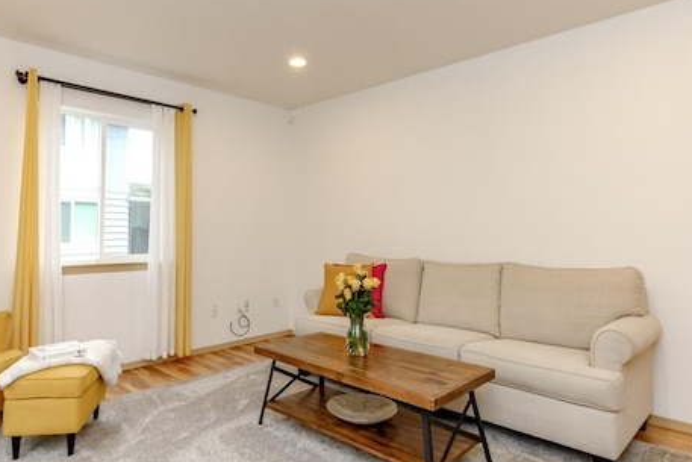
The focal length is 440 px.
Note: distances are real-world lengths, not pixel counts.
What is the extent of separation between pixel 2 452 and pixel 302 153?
3873 millimetres

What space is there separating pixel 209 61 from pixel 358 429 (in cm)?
304

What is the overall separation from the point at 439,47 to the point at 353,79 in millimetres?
963

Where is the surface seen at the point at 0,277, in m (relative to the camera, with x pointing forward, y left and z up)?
(2.99, 2.57, -0.35)

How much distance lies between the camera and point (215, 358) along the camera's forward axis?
4.13m

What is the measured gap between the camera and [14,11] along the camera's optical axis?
8.55 feet

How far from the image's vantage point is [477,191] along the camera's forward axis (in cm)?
380

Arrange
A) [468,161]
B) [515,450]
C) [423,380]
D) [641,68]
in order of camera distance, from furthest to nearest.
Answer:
[468,161] > [641,68] > [515,450] > [423,380]

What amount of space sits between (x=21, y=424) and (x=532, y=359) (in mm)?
2736

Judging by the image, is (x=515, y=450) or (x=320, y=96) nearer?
(x=515, y=450)

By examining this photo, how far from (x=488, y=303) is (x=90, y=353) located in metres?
2.67

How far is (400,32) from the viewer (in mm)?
3228

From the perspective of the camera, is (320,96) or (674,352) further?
(320,96)

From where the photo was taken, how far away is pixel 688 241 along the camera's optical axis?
294 centimetres

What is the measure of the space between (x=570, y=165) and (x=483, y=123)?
0.75m

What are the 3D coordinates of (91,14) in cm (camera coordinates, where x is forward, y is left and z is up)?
(270, 170, 145)

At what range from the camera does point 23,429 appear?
6.89 feet

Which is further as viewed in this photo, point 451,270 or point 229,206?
point 229,206

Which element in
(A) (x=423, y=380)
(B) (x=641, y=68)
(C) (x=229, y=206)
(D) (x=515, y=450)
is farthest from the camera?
(C) (x=229, y=206)

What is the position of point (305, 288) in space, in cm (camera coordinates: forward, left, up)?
(512, 50, -67)

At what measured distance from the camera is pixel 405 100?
4237 mm

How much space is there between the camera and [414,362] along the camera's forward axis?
2.50m

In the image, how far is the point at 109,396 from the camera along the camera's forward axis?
305 centimetres
